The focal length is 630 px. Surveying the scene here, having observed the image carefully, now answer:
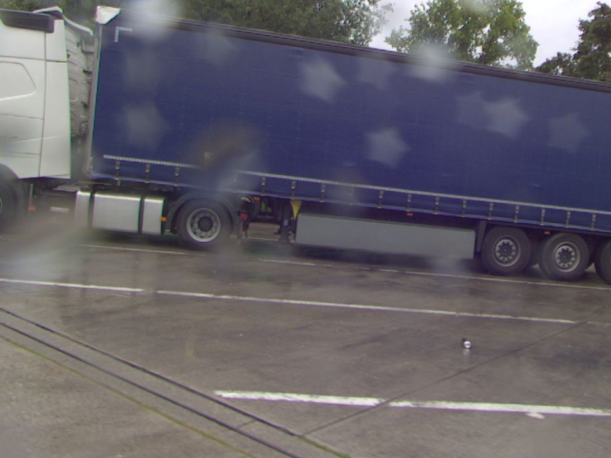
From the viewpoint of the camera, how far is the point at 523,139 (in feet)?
39.4

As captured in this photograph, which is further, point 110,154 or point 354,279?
point 110,154

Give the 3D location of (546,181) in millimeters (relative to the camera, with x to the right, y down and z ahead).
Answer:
(4801, -893, 12059)

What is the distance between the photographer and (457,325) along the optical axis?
757cm

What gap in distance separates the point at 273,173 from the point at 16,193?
4.39m

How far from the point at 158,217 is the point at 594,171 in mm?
8509

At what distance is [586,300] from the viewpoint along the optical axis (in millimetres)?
10170

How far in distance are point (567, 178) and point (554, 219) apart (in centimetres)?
83

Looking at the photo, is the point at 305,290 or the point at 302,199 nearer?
the point at 305,290

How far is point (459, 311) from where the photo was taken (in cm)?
832

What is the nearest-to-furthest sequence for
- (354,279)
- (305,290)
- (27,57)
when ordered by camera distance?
(305,290) < (354,279) < (27,57)

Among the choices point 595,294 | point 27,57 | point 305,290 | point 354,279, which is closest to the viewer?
point 305,290

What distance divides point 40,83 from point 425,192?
7103mm

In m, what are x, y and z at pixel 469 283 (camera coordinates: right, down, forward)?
(3.16, 1.01, 11.89)

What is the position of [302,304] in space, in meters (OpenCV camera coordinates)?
(-0.01, 0.89, 7.95)

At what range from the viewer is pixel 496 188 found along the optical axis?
1205cm

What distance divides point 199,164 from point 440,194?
453 cm

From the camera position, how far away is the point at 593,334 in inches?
300

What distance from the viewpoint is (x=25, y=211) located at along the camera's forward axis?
1184 centimetres

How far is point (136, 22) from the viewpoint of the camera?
11492mm

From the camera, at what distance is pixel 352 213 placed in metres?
12.5

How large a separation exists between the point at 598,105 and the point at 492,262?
3740 mm
